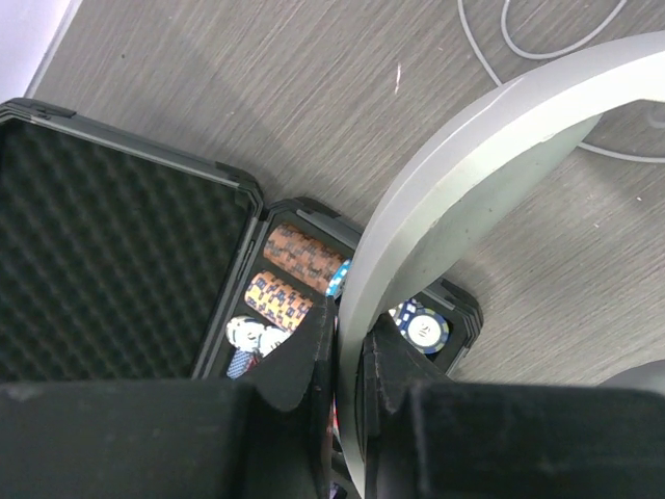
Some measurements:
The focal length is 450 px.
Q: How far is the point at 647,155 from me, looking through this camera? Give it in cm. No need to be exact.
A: About 32 cm.
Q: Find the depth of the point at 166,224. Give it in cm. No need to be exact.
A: About 42 cm.
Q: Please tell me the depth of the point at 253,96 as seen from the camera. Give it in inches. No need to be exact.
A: About 18 in.
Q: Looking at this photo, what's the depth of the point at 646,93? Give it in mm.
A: About 82 mm.
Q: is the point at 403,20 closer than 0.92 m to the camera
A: Yes.
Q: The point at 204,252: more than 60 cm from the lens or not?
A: No.
